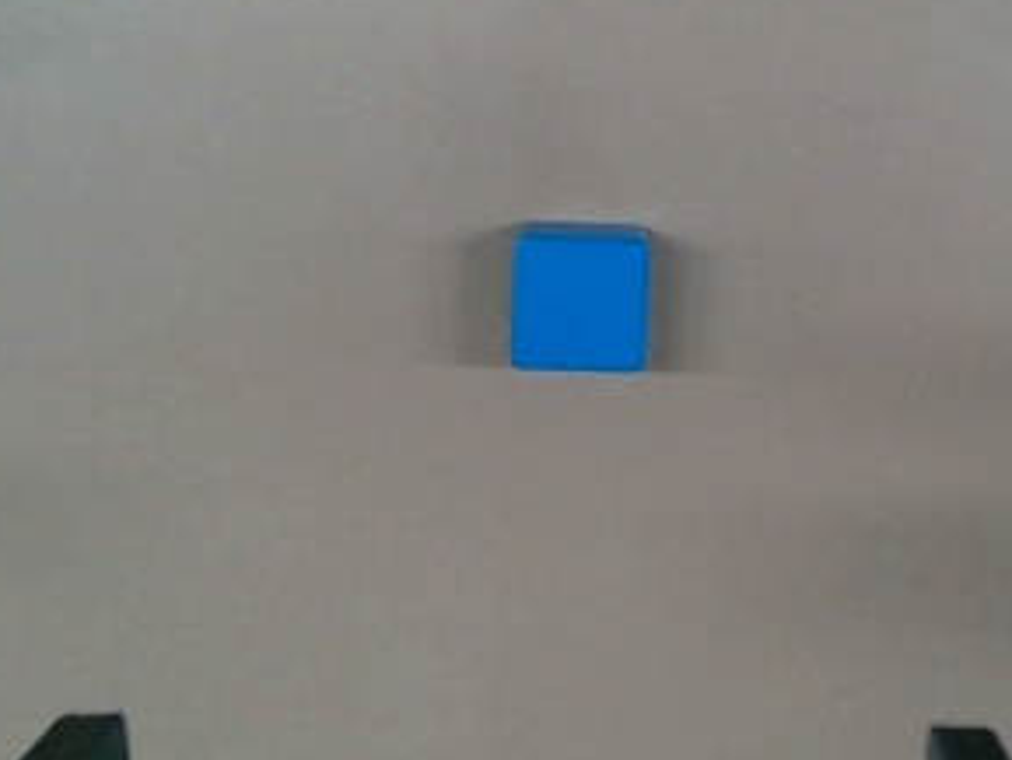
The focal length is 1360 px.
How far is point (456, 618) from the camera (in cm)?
56.4
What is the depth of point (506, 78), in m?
0.528
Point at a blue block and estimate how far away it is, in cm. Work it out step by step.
Position in the image: (579, 274)
Edge pixels: (583, 225), (583, 369)
Size in pixels = 369 − 225 = 144 px
Actual size ≈ 5.2 cm
Depth = focal length × actual size / size in pixels = 1360 × 5.2 / 144 = 49.1 cm
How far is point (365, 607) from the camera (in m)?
0.563
